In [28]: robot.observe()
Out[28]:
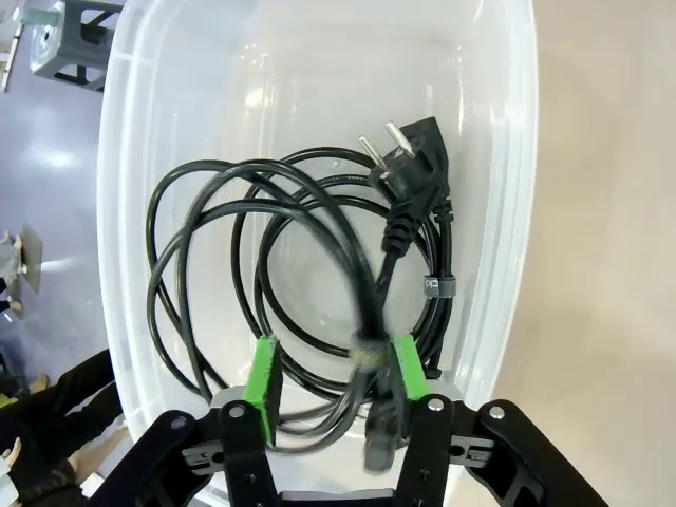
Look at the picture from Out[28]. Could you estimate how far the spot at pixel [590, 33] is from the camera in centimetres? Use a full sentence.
The depth at the spot at pixel [590, 33] is 18.4 cm.

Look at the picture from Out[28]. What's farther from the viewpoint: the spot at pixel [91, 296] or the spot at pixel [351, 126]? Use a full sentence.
Of the two, the spot at pixel [91, 296] and the spot at pixel [351, 126], the farther is the spot at pixel [91, 296].

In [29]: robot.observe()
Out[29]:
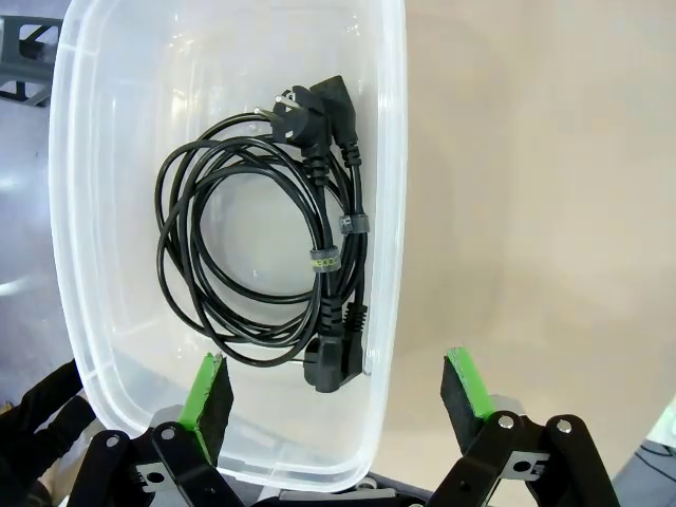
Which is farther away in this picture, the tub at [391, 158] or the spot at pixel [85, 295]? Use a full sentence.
Comparing the tub at [391, 158] with the spot at pixel [85, 295], the object at greater depth is the spot at pixel [85, 295].

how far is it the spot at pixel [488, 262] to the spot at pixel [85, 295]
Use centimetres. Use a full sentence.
The vector from the spot at pixel [488, 262] to the spot at pixel [85, 295] has a length of 29.4 cm.

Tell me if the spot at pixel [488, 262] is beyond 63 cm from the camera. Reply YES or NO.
NO

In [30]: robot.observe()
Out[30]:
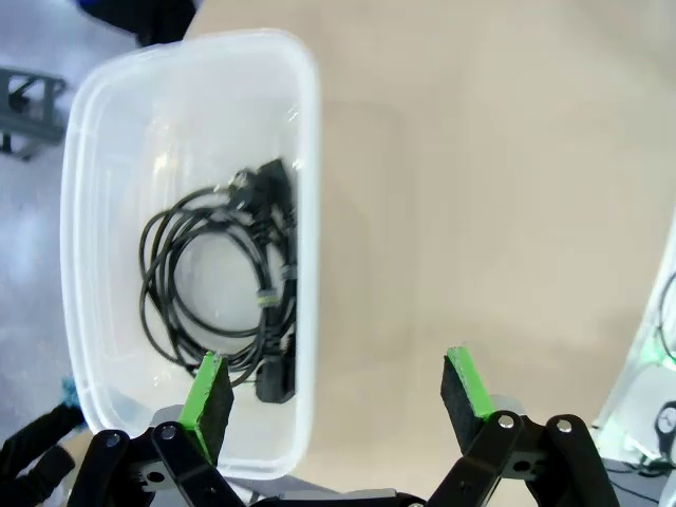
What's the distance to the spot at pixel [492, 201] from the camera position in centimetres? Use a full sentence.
The z-distance from the camera to the spot at pixel [492, 201] is 34.2 cm.

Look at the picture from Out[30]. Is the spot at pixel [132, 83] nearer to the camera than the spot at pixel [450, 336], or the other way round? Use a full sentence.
Looking at the spot at pixel [450, 336] and the spot at pixel [132, 83], the camera sits closer to the spot at pixel [132, 83].

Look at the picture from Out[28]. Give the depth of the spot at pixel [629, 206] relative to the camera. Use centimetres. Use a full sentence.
From the look of it, the spot at pixel [629, 206] is 20.3 cm from the camera.

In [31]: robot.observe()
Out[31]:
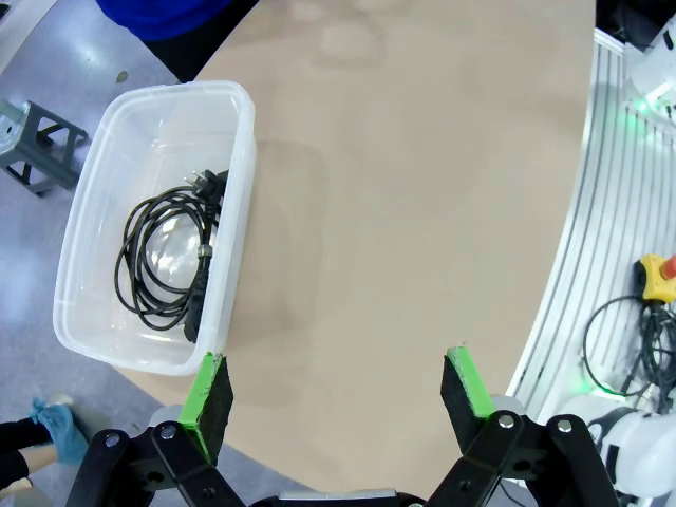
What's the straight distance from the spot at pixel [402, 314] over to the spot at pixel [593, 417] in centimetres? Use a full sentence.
The spot at pixel [593, 417] lies at a distance from the spot at pixel [402, 314] of about 34.4 cm.

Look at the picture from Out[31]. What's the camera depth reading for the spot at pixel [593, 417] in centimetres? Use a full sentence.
The distance between the camera and the spot at pixel [593, 417] comes out to 44.2 cm.

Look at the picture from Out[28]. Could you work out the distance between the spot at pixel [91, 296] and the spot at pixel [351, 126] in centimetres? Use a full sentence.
The estimated distance from the spot at pixel [351, 126] to the spot at pixel [91, 296] is 195.3 cm.

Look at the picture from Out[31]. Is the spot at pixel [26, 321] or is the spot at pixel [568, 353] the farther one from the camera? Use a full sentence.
From the camera's viewpoint, the farther of the spot at pixel [26, 321] and the spot at pixel [568, 353] is the spot at pixel [26, 321].

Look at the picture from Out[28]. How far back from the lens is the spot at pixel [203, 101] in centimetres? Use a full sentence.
The depth of the spot at pixel [203, 101] is 23.6 cm.

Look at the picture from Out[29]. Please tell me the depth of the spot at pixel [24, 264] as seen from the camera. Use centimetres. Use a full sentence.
The spot at pixel [24, 264] appears at a camera distance of 148.6 cm.

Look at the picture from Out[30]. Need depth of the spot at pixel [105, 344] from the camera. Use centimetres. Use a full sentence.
The distance from the camera to the spot at pixel [105, 344] is 30.7 cm.

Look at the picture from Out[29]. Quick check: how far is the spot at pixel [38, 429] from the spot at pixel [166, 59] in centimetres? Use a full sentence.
Between the spot at pixel [38, 429] and the spot at pixel [166, 59], the distance is 130.8 cm.

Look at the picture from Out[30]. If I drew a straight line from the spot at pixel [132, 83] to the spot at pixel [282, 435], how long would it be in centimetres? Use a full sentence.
Taking depth into account, the spot at pixel [132, 83] and the spot at pixel [282, 435] are 33.4 cm apart.

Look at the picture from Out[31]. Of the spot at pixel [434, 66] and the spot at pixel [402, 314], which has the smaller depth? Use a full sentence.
In the depth comparison of the spot at pixel [434, 66] and the spot at pixel [402, 314], the closer one is the spot at pixel [402, 314].

